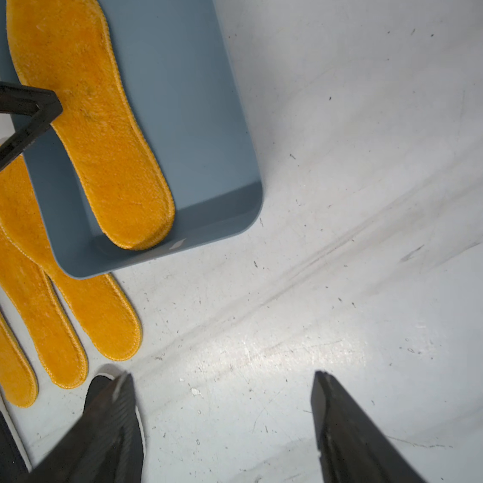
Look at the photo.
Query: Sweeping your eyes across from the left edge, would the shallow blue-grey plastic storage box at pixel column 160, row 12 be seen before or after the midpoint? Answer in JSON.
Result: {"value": "before"}
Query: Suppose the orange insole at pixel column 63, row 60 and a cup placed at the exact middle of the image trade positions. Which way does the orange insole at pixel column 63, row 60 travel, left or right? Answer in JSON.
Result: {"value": "right"}
